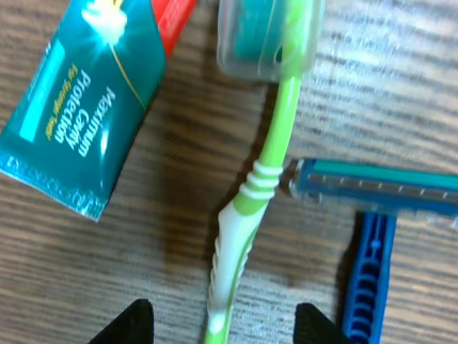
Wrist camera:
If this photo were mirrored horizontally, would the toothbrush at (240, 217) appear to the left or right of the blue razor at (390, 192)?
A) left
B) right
B)
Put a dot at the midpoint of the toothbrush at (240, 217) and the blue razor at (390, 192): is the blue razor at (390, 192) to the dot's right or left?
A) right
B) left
A)
